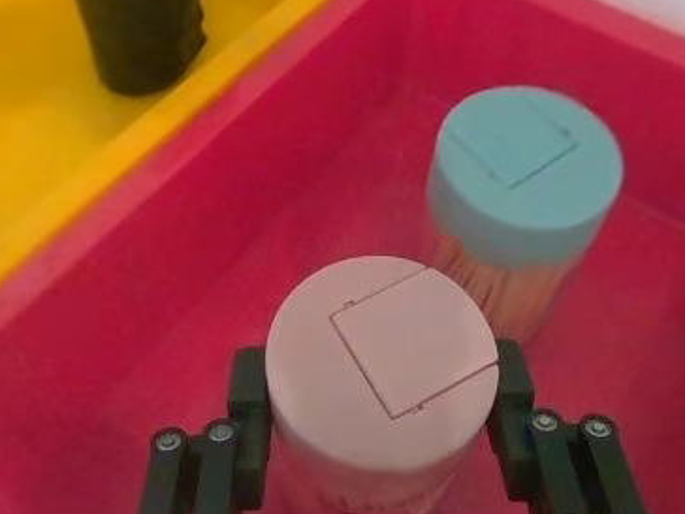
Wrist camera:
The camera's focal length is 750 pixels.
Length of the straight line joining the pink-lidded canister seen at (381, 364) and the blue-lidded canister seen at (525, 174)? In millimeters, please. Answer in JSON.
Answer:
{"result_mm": 67}
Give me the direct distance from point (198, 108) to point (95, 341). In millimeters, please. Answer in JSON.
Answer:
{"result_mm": 74}
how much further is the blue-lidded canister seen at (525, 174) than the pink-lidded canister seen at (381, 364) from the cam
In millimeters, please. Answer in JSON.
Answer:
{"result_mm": 32}
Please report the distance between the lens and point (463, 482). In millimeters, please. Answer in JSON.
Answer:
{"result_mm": 231}
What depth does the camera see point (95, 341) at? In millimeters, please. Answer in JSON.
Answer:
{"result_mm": 215}
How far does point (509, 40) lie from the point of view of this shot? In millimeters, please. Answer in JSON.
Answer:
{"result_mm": 270}
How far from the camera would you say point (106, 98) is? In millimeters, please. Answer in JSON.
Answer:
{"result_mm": 311}
